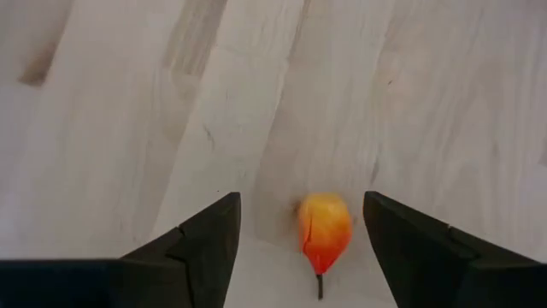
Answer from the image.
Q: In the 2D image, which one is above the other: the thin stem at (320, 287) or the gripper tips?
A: The gripper tips
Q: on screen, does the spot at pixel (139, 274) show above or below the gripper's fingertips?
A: Below
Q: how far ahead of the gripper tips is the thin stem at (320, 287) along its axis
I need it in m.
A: 0.015 m
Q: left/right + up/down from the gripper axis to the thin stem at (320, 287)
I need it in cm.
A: Right by 1.4 cm; down by 6.0 cm
